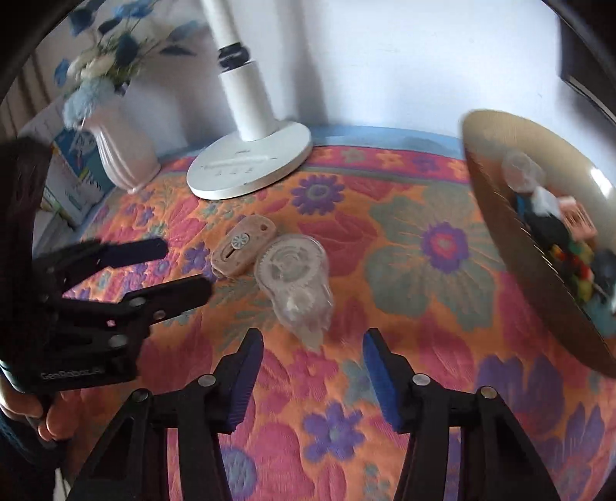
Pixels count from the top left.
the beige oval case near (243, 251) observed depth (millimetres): 167
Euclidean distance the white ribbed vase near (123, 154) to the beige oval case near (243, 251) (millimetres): 291
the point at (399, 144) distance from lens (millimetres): 223
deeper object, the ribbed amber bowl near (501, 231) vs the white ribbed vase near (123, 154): white ribbed vase
